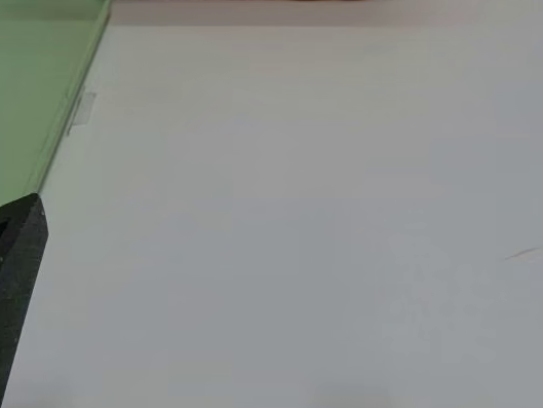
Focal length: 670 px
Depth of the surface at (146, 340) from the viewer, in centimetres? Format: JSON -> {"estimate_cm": 23.4}
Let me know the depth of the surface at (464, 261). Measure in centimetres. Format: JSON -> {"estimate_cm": 27.1}
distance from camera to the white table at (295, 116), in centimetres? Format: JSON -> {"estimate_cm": 35.2}
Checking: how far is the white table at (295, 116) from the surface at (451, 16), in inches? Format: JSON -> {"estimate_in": 6.4}
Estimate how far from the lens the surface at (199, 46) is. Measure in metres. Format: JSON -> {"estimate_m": 0.408}
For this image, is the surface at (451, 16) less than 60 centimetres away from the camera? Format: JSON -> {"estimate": true}
